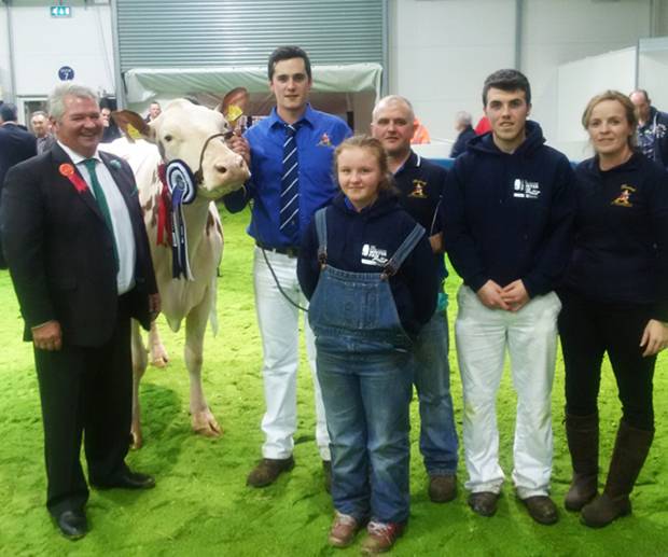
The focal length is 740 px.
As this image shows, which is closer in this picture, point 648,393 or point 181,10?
point 648,393

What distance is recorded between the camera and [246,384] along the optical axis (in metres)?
5.20

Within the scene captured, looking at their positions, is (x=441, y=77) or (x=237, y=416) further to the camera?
(x=441, y=77)

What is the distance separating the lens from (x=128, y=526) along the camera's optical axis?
132 inches

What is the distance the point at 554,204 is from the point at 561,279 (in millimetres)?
327

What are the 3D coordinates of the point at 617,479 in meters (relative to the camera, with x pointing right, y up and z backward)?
(1.25, -0.89, -3.26)

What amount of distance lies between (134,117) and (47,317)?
1.18 metres

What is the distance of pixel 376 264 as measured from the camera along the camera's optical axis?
283cm

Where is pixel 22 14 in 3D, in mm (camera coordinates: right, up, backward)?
(-6770, 5730, -16047)

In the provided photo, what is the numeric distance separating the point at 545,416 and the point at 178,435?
221cm

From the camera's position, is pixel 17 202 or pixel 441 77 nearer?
pixel 17 202

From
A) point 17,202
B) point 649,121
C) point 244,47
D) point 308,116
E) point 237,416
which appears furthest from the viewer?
point 244,47

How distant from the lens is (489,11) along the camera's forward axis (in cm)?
1603

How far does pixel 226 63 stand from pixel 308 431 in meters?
13.2

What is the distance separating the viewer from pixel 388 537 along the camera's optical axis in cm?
305

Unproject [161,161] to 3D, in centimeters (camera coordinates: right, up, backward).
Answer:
(-94, 64, -402)

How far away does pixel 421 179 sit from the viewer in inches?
130

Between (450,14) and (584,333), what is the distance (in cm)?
1437

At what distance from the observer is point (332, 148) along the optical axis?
3502 millimetres

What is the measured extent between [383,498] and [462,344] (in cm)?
75

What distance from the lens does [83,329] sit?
3.16 metres

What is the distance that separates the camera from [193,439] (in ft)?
14.2

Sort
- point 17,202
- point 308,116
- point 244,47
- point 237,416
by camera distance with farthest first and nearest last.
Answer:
1. point 244,47
2. point 237,416
3. point 308,116
4. point 17,202
